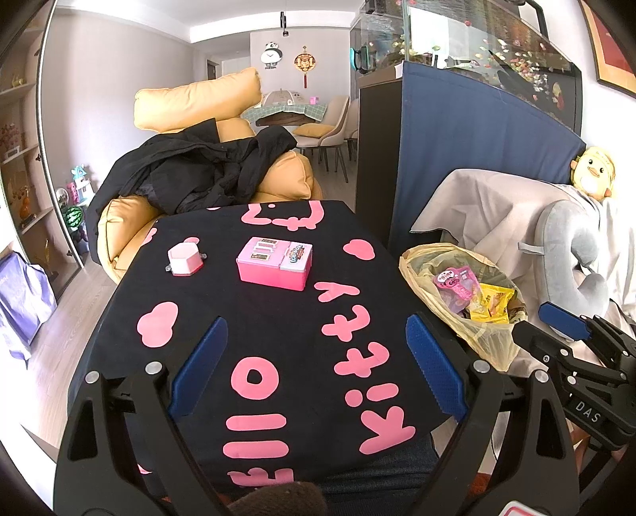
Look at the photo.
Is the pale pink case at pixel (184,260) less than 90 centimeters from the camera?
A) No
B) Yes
B) Yes
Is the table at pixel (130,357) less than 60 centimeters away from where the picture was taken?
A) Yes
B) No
A) Yes
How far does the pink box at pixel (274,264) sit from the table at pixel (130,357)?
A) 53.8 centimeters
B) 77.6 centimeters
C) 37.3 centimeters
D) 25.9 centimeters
D) 25.9 centimeters
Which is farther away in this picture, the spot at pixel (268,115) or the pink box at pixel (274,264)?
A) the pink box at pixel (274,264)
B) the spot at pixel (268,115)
B) the spot at pixel (268,115)
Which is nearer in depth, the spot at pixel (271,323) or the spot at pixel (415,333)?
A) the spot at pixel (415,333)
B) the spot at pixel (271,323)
A) the spot at pixel (415,333)
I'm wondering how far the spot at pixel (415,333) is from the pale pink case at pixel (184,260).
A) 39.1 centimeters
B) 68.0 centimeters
A) 39.1 centimeters
